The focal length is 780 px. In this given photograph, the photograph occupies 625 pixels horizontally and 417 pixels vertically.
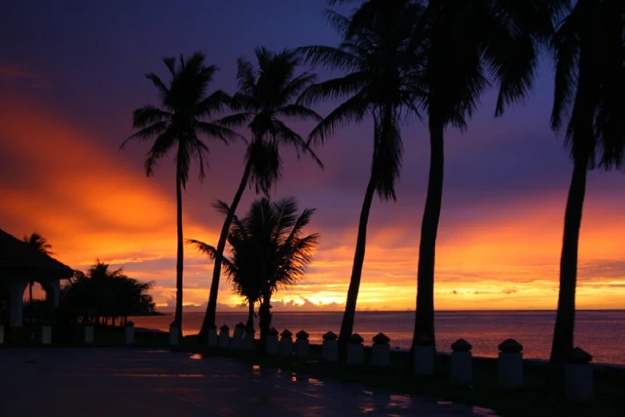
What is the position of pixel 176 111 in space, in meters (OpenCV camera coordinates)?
(-7.11, -5.05, 40.75)

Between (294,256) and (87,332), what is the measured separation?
10.1m

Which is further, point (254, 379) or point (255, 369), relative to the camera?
point (255, 369)

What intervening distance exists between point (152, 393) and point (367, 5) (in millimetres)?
12649

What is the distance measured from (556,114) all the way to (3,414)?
12.3m

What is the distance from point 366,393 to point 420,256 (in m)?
6.03

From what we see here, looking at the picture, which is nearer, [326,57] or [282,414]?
[282,414]

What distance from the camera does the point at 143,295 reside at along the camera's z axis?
79.6 m

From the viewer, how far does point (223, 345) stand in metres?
32.4

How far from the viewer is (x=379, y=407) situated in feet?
41.2

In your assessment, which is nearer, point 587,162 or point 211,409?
point 211,409

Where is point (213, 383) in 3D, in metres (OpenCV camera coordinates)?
(-2.02, 3.57, 15.97)

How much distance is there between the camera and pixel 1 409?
11.6 metres

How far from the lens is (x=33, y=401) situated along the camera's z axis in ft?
41.1

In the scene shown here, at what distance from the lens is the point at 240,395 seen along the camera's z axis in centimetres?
1378

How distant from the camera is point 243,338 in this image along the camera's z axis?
1214 inches

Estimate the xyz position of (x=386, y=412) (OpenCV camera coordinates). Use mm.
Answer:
(1124, 3088, 11852)

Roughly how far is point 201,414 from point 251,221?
76.3 ft

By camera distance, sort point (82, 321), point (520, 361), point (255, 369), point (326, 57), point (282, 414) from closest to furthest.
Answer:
1. point (282, 414)
2. point (520, 361)
3. point (255, 369)
4. point (326, 57)
5. point (82, 321)

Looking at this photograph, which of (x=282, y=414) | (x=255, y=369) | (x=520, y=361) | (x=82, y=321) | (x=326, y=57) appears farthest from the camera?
(x=82, y=321)

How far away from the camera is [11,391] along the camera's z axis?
46.6 feet

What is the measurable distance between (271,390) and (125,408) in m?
3.89

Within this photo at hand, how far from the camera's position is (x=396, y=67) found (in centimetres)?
2294
